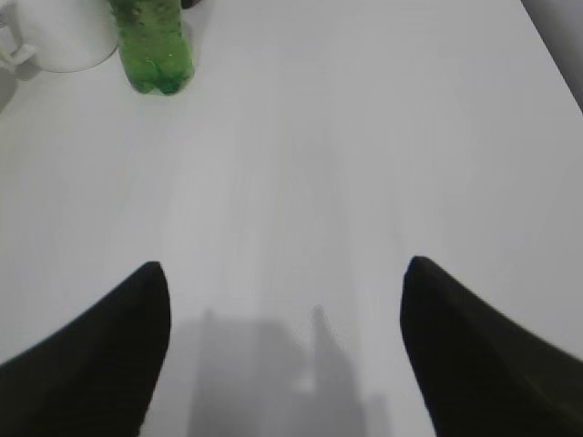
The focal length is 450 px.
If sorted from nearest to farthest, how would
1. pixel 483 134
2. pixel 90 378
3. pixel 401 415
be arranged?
pixel 90 378 < pixel 401 415 < pixel 483 134

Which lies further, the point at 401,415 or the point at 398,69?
the point at 398,69

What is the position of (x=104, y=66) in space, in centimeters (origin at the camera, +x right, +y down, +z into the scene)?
(-15.4, -11.1, 36.7)

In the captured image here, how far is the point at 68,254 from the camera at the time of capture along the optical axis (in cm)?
26.8

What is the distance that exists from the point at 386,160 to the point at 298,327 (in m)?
0.137

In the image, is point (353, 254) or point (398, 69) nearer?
point (353, 254)

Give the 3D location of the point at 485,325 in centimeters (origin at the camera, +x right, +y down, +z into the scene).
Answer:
(3.6, 2.3, 8.5)

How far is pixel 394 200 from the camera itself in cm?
29.8

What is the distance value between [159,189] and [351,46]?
211 mm

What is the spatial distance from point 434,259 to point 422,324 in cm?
17.7

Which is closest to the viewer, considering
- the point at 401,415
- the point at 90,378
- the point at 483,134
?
the point at 90,378

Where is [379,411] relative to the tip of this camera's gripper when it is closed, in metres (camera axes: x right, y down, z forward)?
(0.044, 0.079, 0.102)

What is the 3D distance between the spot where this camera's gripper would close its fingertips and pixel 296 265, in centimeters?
14.7

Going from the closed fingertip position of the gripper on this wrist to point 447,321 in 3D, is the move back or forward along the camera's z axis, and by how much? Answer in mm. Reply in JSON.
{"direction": "back", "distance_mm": 28}

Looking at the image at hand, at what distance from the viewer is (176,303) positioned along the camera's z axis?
0.827 feet

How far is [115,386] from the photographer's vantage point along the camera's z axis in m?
0.087

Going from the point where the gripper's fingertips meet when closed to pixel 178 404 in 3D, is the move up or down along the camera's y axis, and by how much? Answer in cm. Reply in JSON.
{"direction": "down", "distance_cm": 7.5}

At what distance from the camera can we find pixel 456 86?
366mm

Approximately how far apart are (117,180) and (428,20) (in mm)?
310

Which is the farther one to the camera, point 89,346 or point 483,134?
point 483,134

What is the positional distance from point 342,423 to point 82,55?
322 mm

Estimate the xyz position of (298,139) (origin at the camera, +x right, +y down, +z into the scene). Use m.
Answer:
(0.003, -0.046, 0.327)

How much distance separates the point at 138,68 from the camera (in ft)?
1.078

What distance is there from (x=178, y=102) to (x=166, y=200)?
93mm

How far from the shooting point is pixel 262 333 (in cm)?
24.4

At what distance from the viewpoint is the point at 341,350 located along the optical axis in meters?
0.239

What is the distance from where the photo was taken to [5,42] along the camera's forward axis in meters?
0.320
